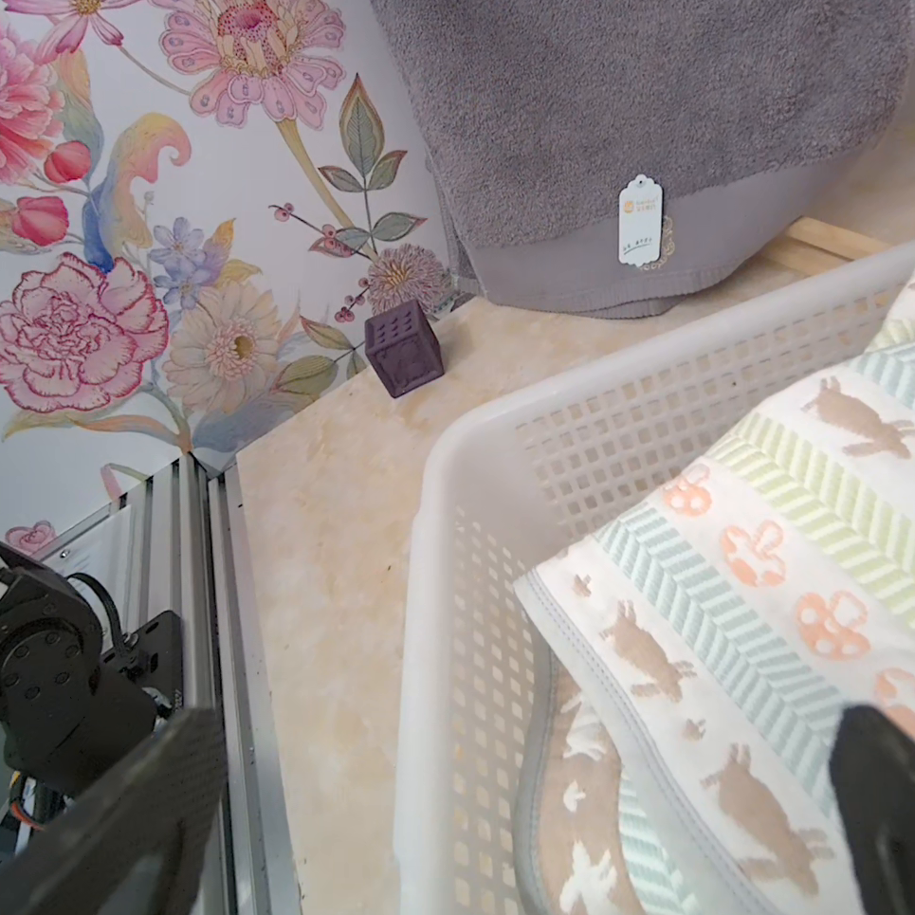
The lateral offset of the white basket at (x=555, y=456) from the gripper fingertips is 1.5 cm to the right.
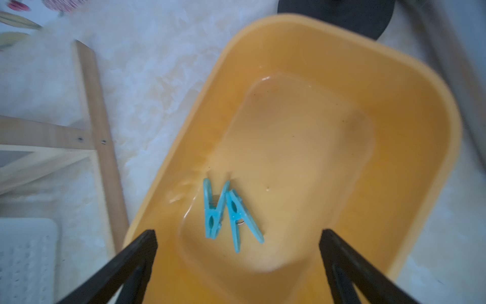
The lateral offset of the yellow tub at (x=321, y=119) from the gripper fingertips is 8.5 cm to the right.
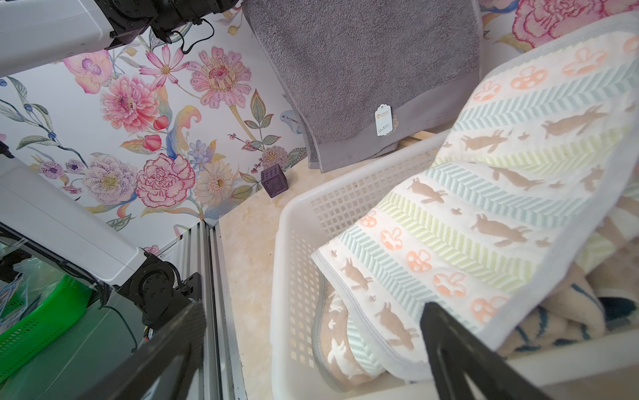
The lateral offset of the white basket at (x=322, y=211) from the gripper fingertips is 1.5 cm to the right.
